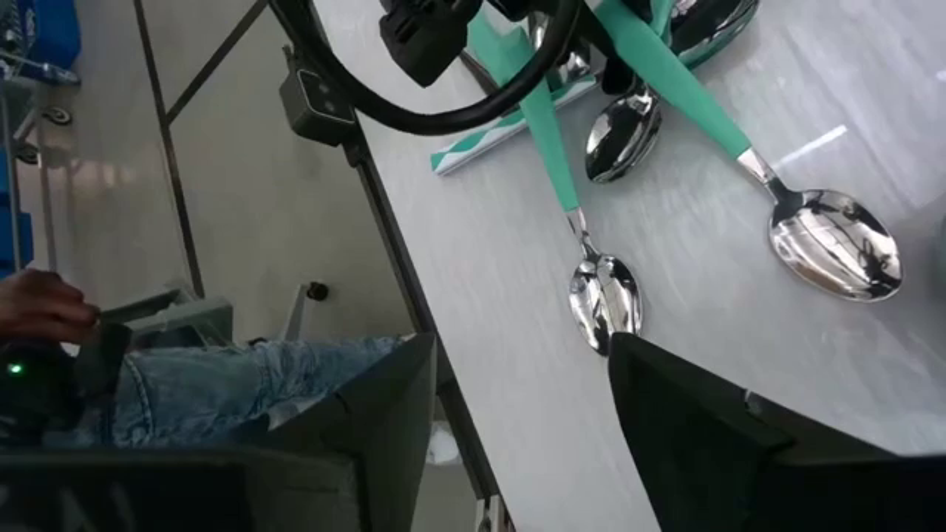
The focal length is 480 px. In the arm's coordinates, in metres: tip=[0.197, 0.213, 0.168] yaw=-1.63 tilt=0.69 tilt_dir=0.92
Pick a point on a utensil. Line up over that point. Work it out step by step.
Utensil: pixel (832, 243)
Going straight down, the gripper lands at: (680, 305)
Offset right in the image ≈ 0.065 m
Offset up in the image ≈ 0.031 m
Image right, in the arm's axes = (cos(yaw), sin(yaw)) = (cos(-1.63), sin(-1.63)) = (-0.059, -0.998)
Image up, in the arm's axes = (-sin(yaw), cos(yaw)) = (0.998, -0.059)
Move = offset right × image right + offset up × image up = 0.065 × (-0.059, -0.998) + 0.031 × (0.998, -0.059) = (0.027, -0.067) m
New position = tip + move = (0.197, 0.213) + (0.027, -0.067) = (0.224, 0.146) m
Length of the move = √(0.027² + (-0.067)²) = 0.072 m
Lined up already (within 0.02 m)? 0.072 ≥ 0.02, so no
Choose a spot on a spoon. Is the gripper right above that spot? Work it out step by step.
Spoon: pixel (623, 139)
Going straight down, the gripper lands at: (680, 305)
Offset right in the image ≈ -0.026 m
Offset up in the image ≈ 0.088 m
Image right, in the arm's axes = (cos(yaw), sin(yaw)) = (cos(-1.63), sin(-1.63)) = (-0.059, -0.998)
Image up, in the arm's axes = (-sin(yaw), cos(yaw)) = (0.998, -0.059)
Move = offset right × image right + offset up × image up = -0.026 × (-0.059, -0.998) + 0.088 × (0.998, -0.059) = (0.089, 0.021) m
New position = tip + move = (0.197, 0.213) + (0.089, 0.021) = (0.286, 0.234) m
Length of the move = √(0.089² + 0.021²) = 0.091 m
Lined up (within 0.02 m)? 0.091 ≥ 0.02, so no
